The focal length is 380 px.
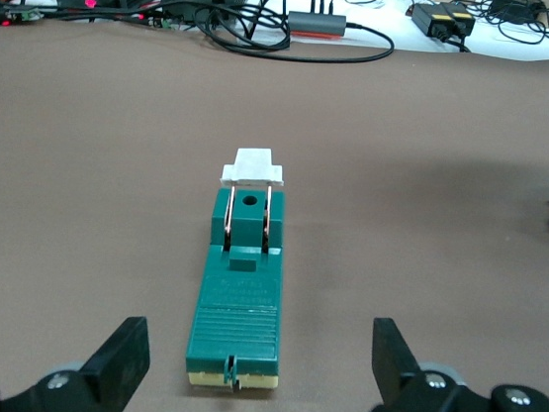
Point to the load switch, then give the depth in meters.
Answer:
(241, 295), 0.200 meters

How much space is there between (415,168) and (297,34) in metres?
0.374

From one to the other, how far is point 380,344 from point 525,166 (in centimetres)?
30.8

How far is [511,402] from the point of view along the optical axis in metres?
0.093

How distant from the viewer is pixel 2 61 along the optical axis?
0.475 metres

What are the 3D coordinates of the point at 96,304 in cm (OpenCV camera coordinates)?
(-10.4, 5.8, 22.9)

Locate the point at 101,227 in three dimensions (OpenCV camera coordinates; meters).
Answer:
(-0.122, 0.015, 0.275)

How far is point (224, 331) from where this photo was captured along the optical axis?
186 mm

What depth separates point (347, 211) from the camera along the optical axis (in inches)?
11.67

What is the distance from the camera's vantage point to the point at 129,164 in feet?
1.088

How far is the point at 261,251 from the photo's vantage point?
226 millimetres

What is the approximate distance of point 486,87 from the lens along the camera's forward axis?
48.4 cm

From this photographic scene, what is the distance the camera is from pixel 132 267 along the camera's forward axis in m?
0.250

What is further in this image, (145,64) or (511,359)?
(145,64)

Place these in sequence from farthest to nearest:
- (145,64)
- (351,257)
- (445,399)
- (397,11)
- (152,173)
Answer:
(397,11) → (145,64) → (152,173) → (351,257) → (445,399)

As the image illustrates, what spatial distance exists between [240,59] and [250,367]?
0.432 meters

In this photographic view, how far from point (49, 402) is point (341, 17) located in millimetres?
631

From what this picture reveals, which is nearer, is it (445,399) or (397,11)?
(445,399)
